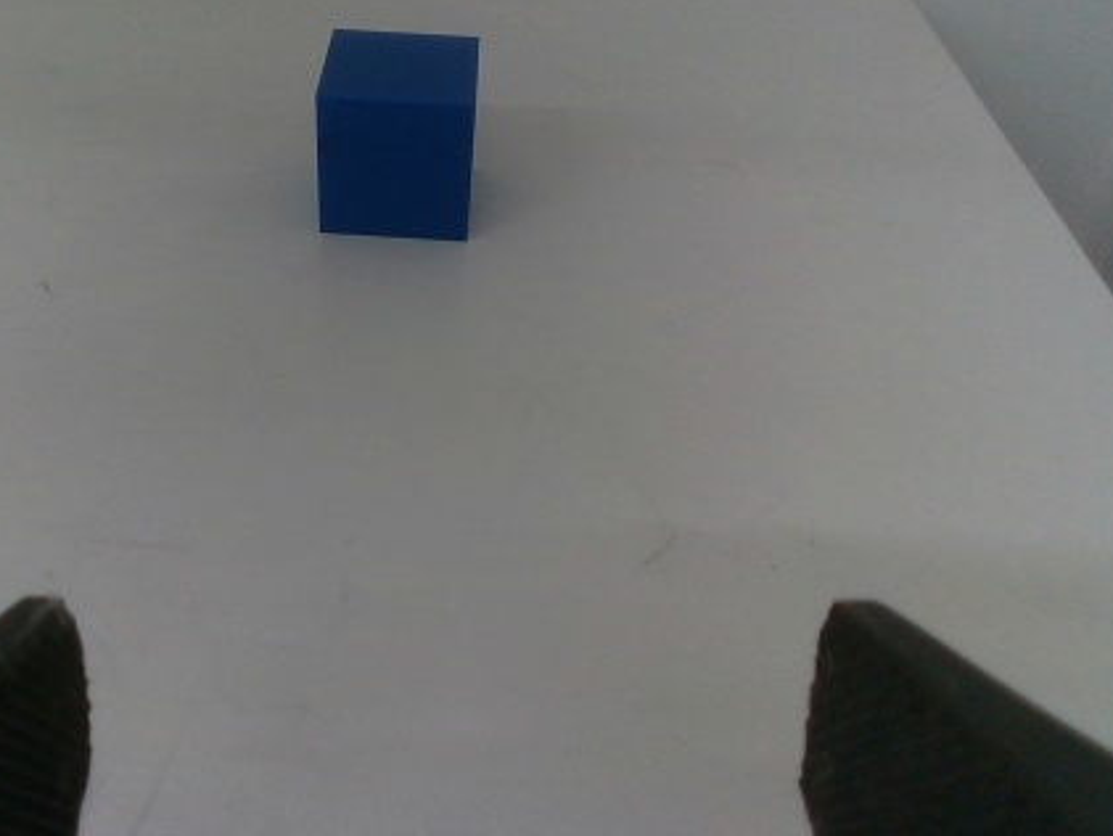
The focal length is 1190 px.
[request] i wonder if the blue cube is wider than 21 millimeters
[reply] Yes.
[request] At what distance from the camera does the blue cube appear?
[reply] 385 millimeters.
[request] Next: overall length of the blue cube.
[reply] 72 millimeters.
